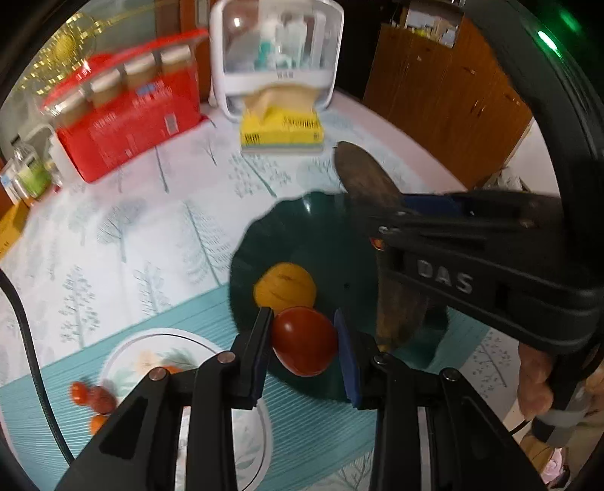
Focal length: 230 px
### Which of these is closer to the viewer: the point at x=173, y=98 or the point at x=341, y=74?
the point at x=173, y=98

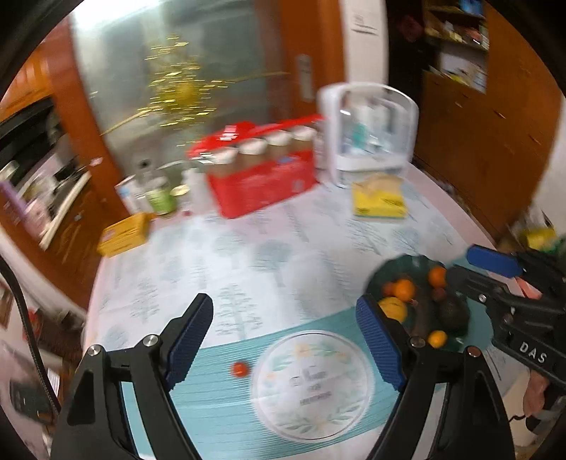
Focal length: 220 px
### Which of these is closer to the viewer: the point at x=272, y=353 or the point at x=233, y=76?
the point at x=272, y=353

